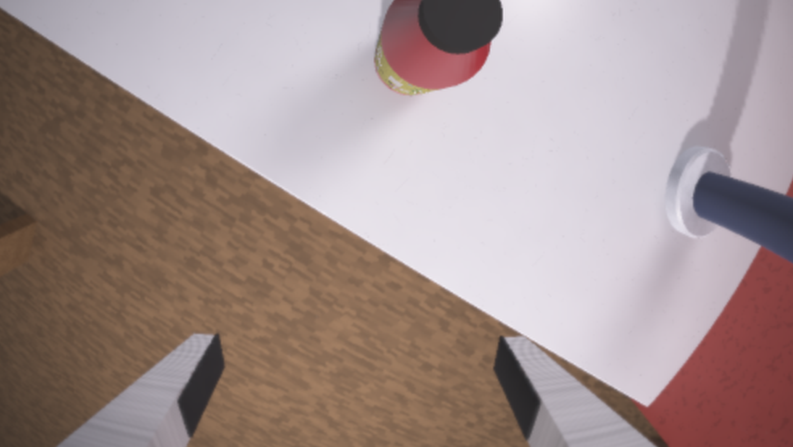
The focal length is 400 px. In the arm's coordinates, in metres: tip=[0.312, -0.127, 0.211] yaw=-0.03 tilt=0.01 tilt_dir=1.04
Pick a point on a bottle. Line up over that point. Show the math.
Bottle: pixel (447, 23)
Spot straight below the gripper: (359, 199)
Gap right in the image ≈ 0.031 m
Gap up in the image ≈ 0.101 m
Image right, in the arm's axes = (cos(yaw), sin(yaw)) = (cos(-0.03), sin(-0.03)) = (1.000, -0.030)
Image up, in the arm's axes = (-sin(yaw), cos(yaw)) = (0.030, 1.000)
Move = gap right × image right + gap up × image up = 0.031 × (1.000, -0.030) + 0.101 × (0.030, 1.000) = (0.034, 0.100) m
New position = tip + move = (0.312, -0.127) + (0.034, 0.100) = (0.346, -0.027) m
Distance to move = √(0.034² + 0.100²) = 0.106 m
Lined up before moving (within 0.02 m)? 0.106 ≥ 0.02, so no
